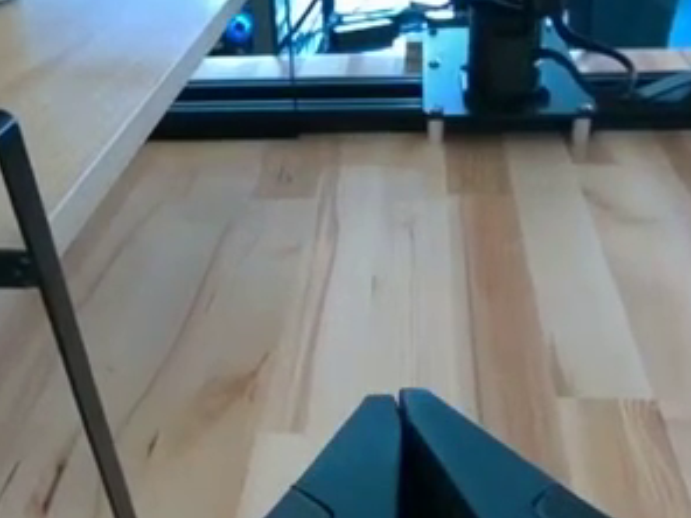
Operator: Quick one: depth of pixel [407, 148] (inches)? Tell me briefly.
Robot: From where the picture was taken, pixel [407, 148] is about 22.3 in away.
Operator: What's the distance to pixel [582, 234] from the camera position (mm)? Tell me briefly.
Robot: Pixel [582, 234] appears at a camera distance of 455 mm.
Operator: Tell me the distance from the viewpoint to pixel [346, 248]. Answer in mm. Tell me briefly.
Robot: Pixel [346, 248] is at a depth of 452 mm.
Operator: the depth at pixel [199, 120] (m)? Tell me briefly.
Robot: From the viewpoint of this photo, pixel [199, 120] is 0.593 m away.
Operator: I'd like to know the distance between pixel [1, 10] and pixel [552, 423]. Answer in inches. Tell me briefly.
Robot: The estimated distance from pixel [552, 423] to pixel [1, 10] is 13.0 in.
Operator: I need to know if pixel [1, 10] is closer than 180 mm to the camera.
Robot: No.
